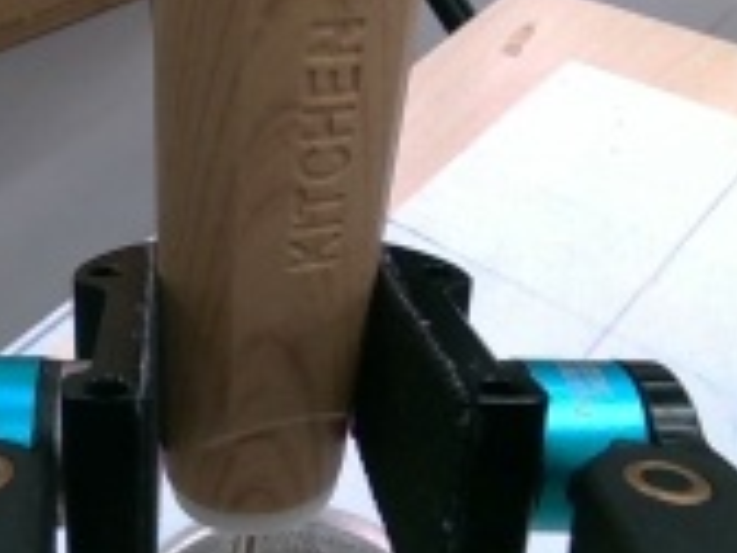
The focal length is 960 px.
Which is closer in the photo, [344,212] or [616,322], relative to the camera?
[344,212]

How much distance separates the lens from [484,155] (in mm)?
582

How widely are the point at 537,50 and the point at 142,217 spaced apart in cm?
89.1

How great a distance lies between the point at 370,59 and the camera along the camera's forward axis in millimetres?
85

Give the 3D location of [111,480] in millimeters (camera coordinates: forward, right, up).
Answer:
(76, -21, -17)

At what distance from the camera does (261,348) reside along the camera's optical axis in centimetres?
9.4

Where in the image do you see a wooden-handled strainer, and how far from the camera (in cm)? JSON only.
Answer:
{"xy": [274, 85], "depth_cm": 8.3}

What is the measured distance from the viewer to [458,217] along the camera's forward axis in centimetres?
54.6

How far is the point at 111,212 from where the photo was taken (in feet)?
4.749

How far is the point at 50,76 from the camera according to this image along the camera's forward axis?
5.558 feet

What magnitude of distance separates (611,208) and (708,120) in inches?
4.03

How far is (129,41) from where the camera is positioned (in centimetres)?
177.3

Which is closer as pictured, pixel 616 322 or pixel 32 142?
pixel 616 322

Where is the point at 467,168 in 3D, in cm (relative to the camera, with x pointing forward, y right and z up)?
(57.4, 5.4, 6.2)

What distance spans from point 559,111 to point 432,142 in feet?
0.251

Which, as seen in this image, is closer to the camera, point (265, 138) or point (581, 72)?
point (265, 138)

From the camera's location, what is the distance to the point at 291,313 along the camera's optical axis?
93 mm

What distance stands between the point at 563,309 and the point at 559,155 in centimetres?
11.9
